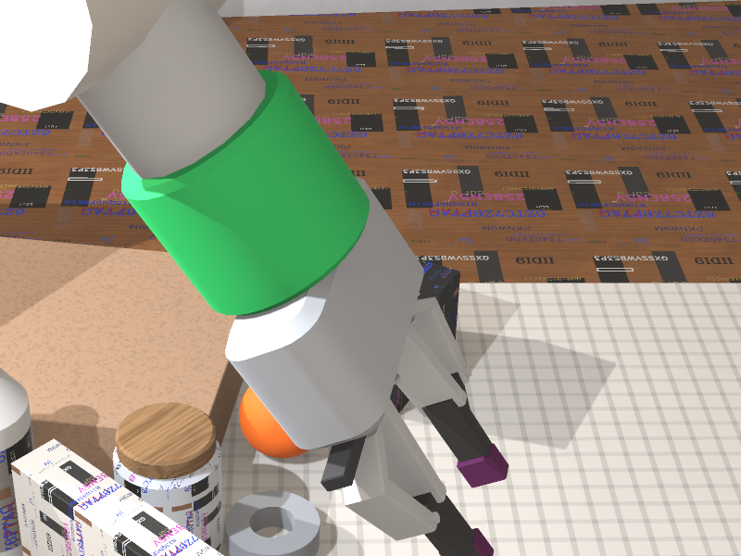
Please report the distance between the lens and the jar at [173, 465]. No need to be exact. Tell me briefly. 926 millimetres or so.
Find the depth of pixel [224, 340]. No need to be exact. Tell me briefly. Looks like 1117 millimetres.
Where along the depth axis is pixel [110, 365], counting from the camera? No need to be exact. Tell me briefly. 1085 millimetres.
